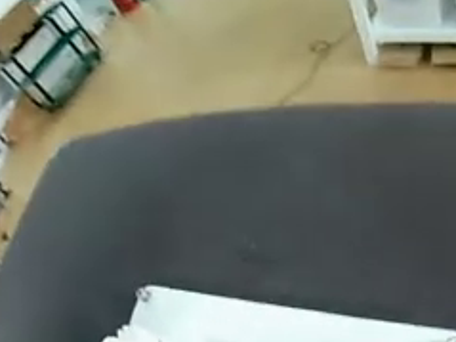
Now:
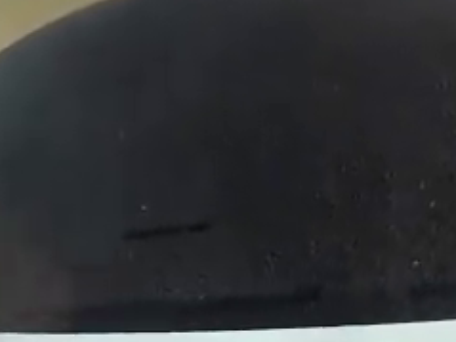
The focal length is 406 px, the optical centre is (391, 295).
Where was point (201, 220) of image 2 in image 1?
[279, 254]
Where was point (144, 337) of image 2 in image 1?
[236, 300]
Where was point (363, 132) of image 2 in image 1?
[365, 225]
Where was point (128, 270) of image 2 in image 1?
[237, 269]
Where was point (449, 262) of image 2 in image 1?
[387, 295]
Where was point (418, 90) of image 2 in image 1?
[399, 205]
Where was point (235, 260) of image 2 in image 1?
[290, 275]
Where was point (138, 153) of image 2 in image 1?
[254, 213]
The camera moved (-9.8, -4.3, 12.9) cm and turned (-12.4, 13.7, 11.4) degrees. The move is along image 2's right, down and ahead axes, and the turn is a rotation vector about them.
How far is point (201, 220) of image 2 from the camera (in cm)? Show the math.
Match in image 1: (279, 254)
Lens distortion: too large to triangulate
Estimated depth ≈ 14.7 cm
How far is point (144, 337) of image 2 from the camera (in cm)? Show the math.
Match in image 1: (236, 300)
Lens distortion: too large to triangulate
Estimated depth ≈ 13.3 cm
